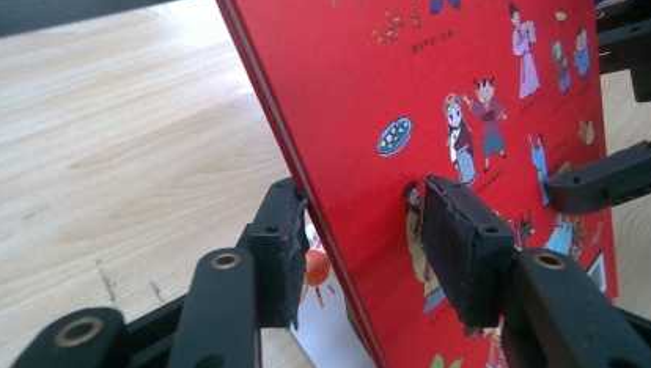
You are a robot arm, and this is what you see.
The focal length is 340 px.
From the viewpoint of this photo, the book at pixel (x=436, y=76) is 0.10 m away.
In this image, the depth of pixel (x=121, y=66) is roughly 0.31 m.
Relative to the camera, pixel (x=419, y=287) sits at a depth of 0.10 m.
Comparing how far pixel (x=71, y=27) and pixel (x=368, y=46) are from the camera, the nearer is pixel (x=368, y=46).
